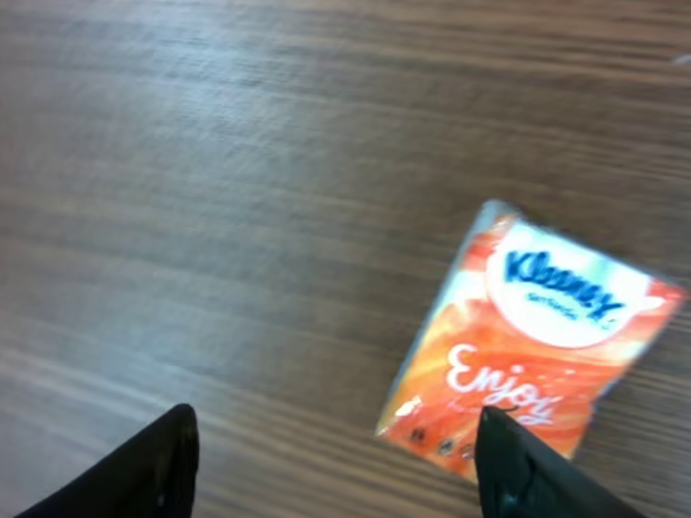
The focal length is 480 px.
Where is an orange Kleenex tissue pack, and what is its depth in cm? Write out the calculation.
Location: (535, 340)
Opposite edges: (429, 312), (599, 397)
Apparent span = sqrt((599 - 429)^2 + (397 - 312)^2) = 190 px
Actual span: about 4.8 cm
Distance = focal length * actual span / apparent span = 480 * 4.8 / 190 = 12.1 cm
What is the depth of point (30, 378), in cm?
20.1
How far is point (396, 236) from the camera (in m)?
0.15
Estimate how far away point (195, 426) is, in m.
0.10
